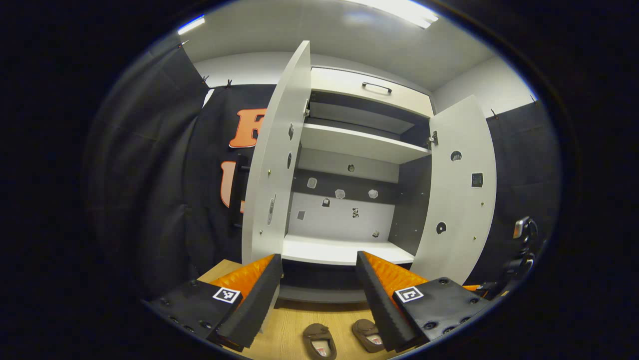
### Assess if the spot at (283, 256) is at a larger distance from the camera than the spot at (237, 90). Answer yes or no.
no

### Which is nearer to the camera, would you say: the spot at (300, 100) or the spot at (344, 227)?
spot at (300, 100)

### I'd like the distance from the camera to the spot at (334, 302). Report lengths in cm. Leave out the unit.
43.9

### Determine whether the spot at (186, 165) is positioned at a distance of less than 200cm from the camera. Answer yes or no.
yes

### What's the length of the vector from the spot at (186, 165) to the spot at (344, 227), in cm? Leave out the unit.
110.6

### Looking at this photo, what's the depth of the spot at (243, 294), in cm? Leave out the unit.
7.1

